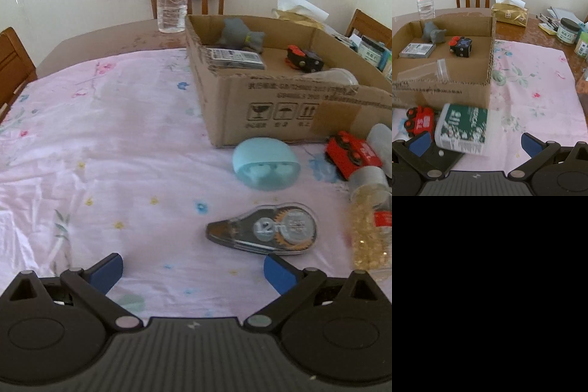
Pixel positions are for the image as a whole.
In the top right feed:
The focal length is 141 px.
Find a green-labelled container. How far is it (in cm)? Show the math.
Pixel: (462, 126)
Endpoints: (436, 125), (486, 132)
Size in the image = sqrt((486 - 436)^2 + (132 - 125)^2) = 50 px
Actual size: about 6.3 cm
Distance = focal length * actual size / size in the image = 141 * 6.3 / 50 = 17.8 cm
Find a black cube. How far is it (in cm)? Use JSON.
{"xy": [462, 46], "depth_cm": 28.4}
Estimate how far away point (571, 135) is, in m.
0.208
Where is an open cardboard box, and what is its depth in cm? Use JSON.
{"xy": [428, 91], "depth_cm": 19.5}
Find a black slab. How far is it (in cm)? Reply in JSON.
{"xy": [443, 157], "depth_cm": 19.0}
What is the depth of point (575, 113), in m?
0.233
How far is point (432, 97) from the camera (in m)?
0.204
